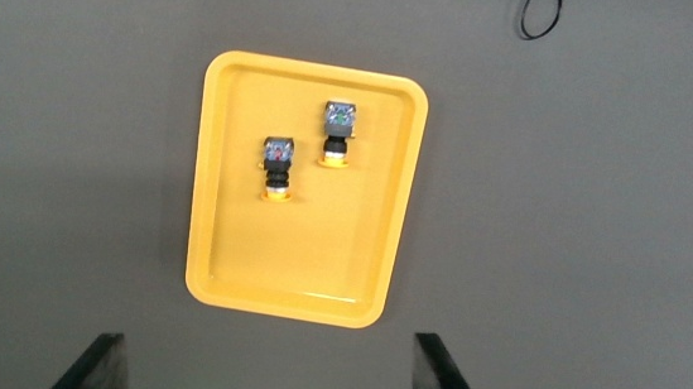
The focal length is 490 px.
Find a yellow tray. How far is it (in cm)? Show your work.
Location: (309, 258)
Edge pixels: (281, 315), (321, 64)
Span in the image = √((321 - 281)² + (315 - 64)²) = 254 px
True span ≈ 33.6 cm
Distance from the camera = focal length · true span / span in the image = 490 · 33.6 / 254 = 64.8 cm
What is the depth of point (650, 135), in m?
0.598
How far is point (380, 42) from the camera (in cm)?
58.7
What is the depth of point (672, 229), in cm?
62.6
